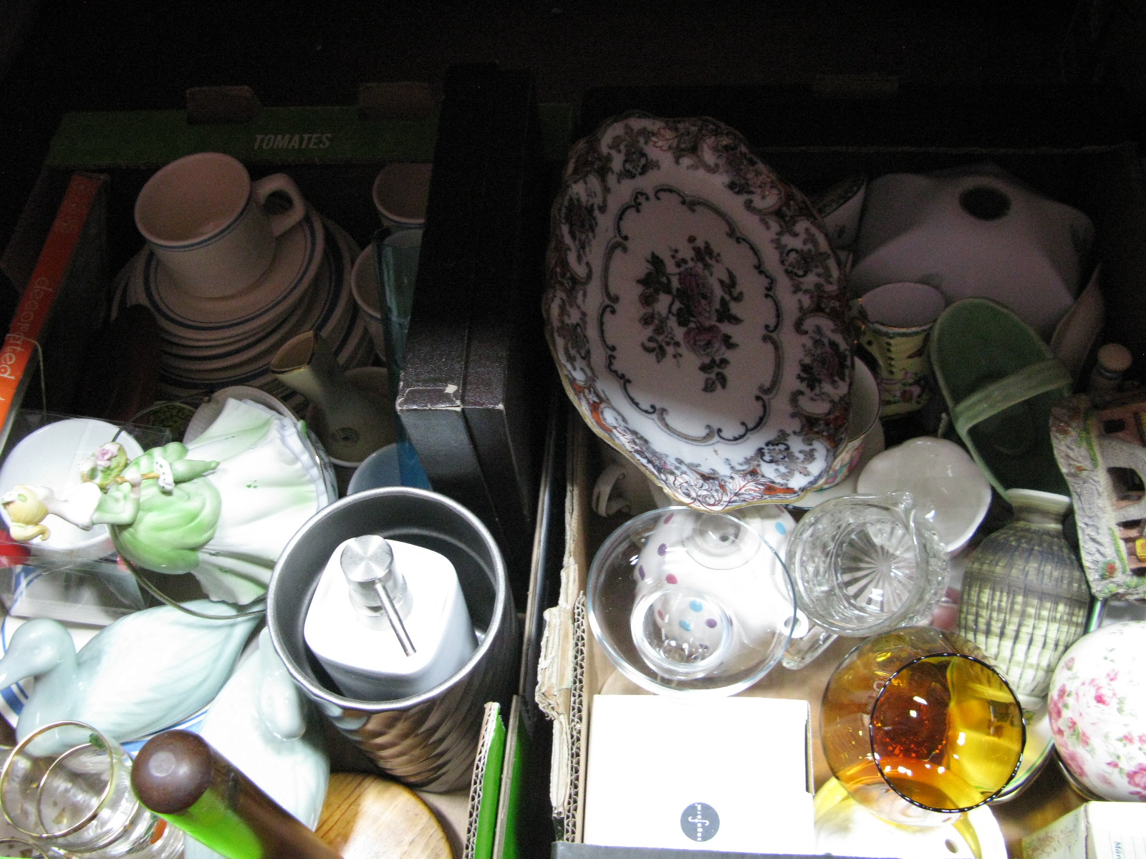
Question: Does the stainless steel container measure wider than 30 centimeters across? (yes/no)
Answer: No

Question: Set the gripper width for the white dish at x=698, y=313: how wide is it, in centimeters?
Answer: Approx. 19.5 centimeters

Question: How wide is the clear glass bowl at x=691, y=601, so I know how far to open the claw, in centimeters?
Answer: Approx. 13.7 centimeters

